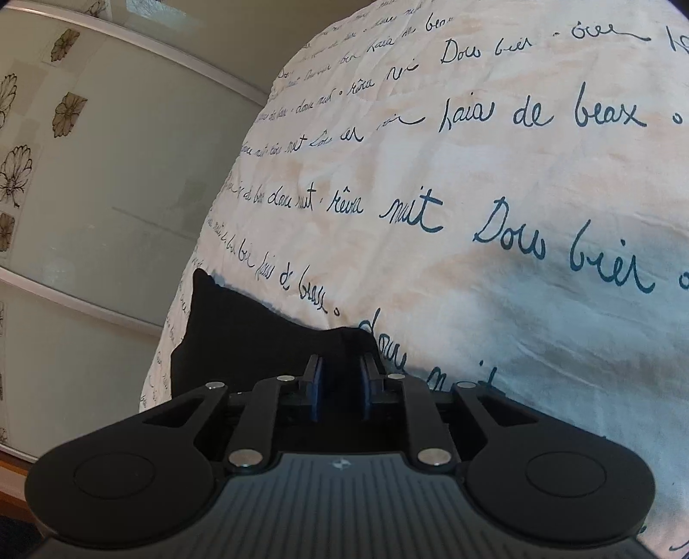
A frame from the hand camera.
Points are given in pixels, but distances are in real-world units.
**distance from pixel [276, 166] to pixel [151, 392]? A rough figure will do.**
approx. 44 cm

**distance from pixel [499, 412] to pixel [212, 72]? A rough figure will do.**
approx. 104 cm

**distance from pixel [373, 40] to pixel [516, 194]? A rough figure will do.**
approx. 30 cm

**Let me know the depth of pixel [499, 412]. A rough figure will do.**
approx. 7 cm

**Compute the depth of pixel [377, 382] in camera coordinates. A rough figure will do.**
approx. 10 cm

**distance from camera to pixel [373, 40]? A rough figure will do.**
approx. 29 cm

